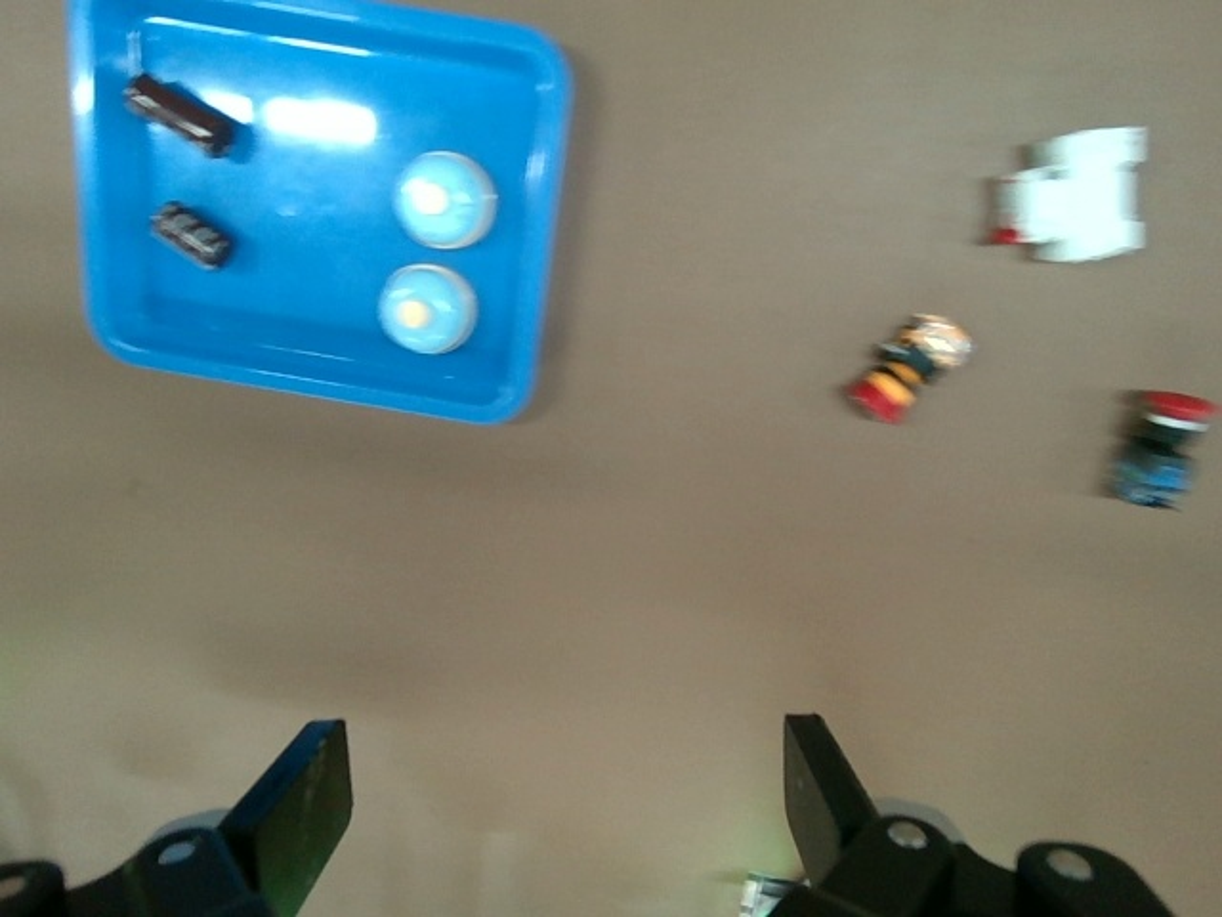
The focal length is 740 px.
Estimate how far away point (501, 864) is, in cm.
70.5
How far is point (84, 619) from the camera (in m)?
0.662
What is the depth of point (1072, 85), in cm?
47.5
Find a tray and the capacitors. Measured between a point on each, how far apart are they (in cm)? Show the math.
Tray: at (518, 394), depth ~ 53.5 cm
Capacitors: at (184, 109), depth ~ 50.2 cm
Offset in the image plane ~ 29.7 cm
Depth offset = 53.5 - 50.2 = 3.3 cm
Straight-line distance = sqrt(offset in the image plane**2 + depth offset**2) = sqrt(29.7**2 + 3.3**2) = 29.9 cm
